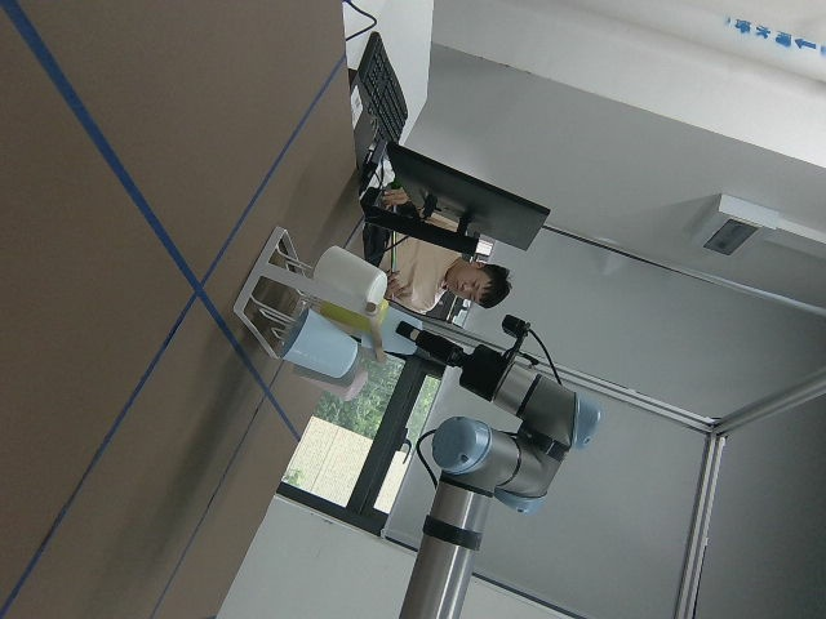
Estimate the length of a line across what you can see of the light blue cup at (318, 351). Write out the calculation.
Physical size ≈ 6.7 cm
Edge pixels: (311, 369), (332, 322)
Apparent size = √((332 - 311)² + (369 - 322)²) = 51 px
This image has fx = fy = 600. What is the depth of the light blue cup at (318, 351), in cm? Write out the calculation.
Distance from the camera = focal length × physical size / apparent size = 600 × 6.7 / 51 = 78.8 cm
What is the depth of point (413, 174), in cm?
117.0
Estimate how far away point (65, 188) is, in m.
0.425
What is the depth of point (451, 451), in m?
0.776
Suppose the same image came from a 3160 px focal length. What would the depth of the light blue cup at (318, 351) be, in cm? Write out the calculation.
Distance from the camera = focal length × physical size / apparent size = 3160 × 6.7 / 51 = 415.1 cm
